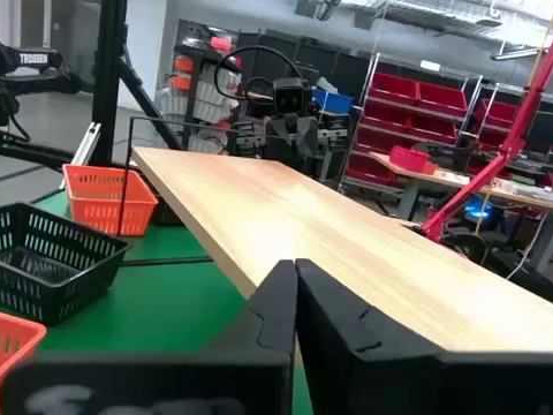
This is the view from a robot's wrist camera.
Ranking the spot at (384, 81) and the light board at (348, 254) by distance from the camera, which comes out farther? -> spot at (384, 81)
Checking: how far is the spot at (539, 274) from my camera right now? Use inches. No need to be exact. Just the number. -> 111
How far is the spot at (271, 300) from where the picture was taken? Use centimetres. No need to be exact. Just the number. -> 8
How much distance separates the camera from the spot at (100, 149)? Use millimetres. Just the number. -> 719
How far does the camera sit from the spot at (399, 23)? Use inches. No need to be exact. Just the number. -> 166
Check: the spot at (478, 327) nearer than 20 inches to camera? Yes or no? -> yes
